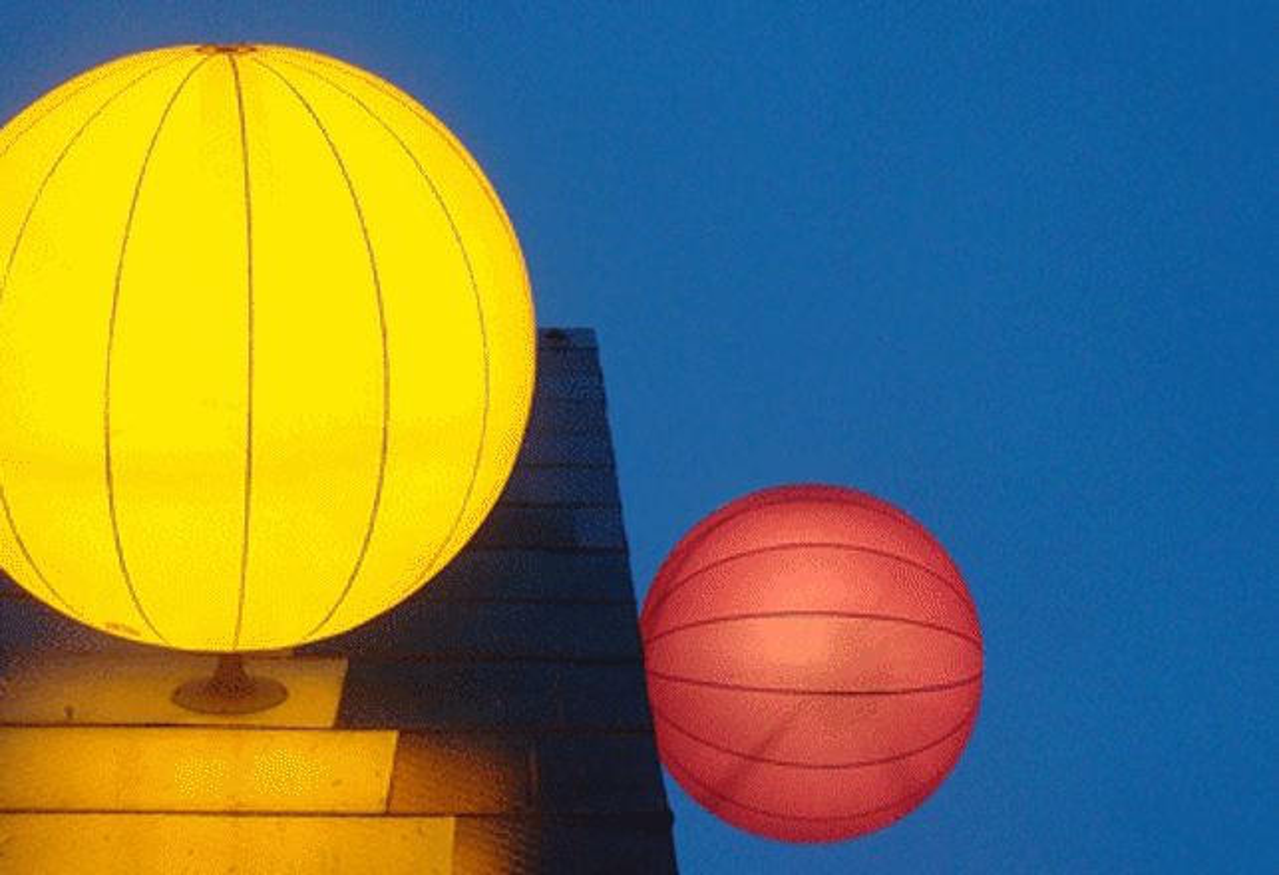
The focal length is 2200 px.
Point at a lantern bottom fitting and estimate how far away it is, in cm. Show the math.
Location: (229, 691)
Edges: (174, 693), (287, 691)
Apparent span = √((287 − 174)² + (693 − 691)²) = 113 px
Actual span ≈ 23.2 cm
Distance = focal length × actual span / apparent span = 2200 × 23.2 / 113 = 451.7 cm
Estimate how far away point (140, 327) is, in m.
3.726
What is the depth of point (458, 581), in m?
5.175
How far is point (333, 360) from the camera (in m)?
3.804
